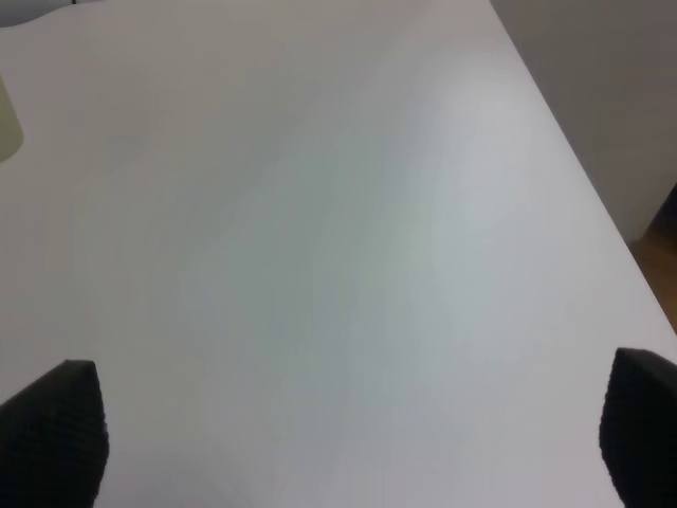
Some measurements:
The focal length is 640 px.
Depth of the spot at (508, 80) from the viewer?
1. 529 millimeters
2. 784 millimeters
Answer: 1
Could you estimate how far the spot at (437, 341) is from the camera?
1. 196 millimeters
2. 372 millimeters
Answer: 2
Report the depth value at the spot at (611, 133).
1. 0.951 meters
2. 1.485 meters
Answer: 1
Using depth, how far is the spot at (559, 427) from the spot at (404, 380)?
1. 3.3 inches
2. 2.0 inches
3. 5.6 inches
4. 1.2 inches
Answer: 1
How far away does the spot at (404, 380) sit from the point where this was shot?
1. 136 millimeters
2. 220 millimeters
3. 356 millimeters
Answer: 3
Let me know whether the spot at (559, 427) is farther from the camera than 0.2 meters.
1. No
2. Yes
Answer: 2
